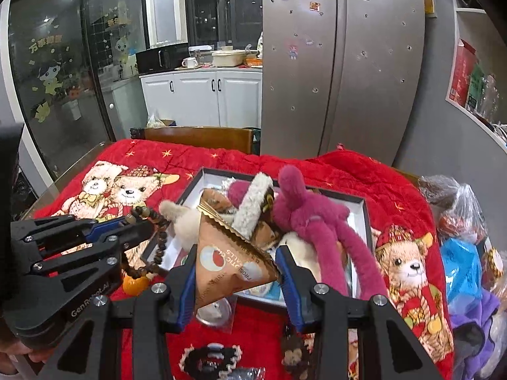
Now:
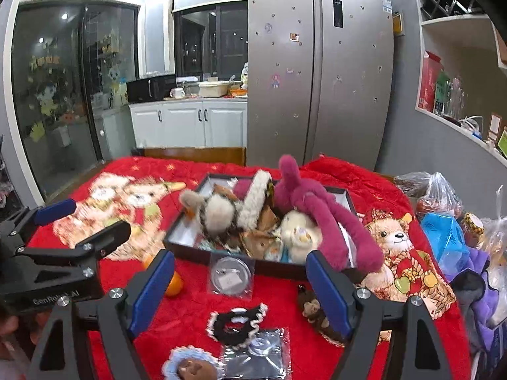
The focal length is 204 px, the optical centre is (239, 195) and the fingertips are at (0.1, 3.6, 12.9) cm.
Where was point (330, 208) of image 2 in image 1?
[339, 233]
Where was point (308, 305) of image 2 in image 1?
[289, 354]
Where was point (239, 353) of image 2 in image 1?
out of view
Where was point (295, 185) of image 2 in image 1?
[297, 205]
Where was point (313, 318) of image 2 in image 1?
[291, 370]
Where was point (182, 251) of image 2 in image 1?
[161, 271]
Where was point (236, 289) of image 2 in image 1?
[216, 321]
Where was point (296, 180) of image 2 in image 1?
[299, 199]
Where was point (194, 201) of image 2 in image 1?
[173, 214]
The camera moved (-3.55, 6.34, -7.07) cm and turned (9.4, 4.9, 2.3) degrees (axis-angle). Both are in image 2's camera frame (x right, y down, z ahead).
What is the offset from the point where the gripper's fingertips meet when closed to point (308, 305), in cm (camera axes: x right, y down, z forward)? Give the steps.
In image 1: (289, 354)
Lens distortion: too large to triangulate
Depth: about 21.0 cm
Right of the camera: about 8.3 cm
Down from the camera: about 13.3 cm
Offset = (right, down, depth) - fingertips = (8.3, 13.3, 21.0) - (0.1, 3.6, 12.9) = (8.2, 9.7, 8.1) cm
Between the fingers? no
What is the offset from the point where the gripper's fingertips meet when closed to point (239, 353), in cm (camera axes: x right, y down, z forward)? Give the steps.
In image 1: out of view, so can't triangulate
Depth: about 18.2 cm
Right of the camera: about 0.0 cm
Down from the camera: about 18.1 cm
Offset = (right, down, depth) - fingertips = (0.0, 18.1, 18.2) - (0.1, 3.6, 12.9) = (-0.1, 14.5, 5.3) cm
Between the fingers? no
